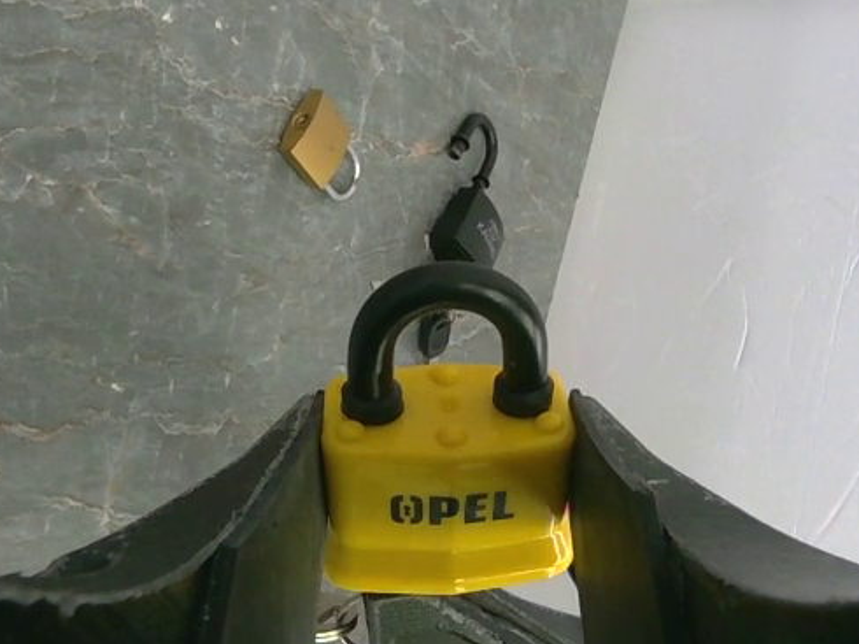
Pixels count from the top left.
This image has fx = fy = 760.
The real width of the yellow padlock at x=447, y=437 is roughly 4.3 centimeters.
Relative to the camera, the yellow padlock at x=447, y=437 sits at a depth of 12.8 centimeters.
The estimated distance from the yellow padlock at x=447, y=437 to the brass padlock at x=312, y=139 is 26.3 centimeters.
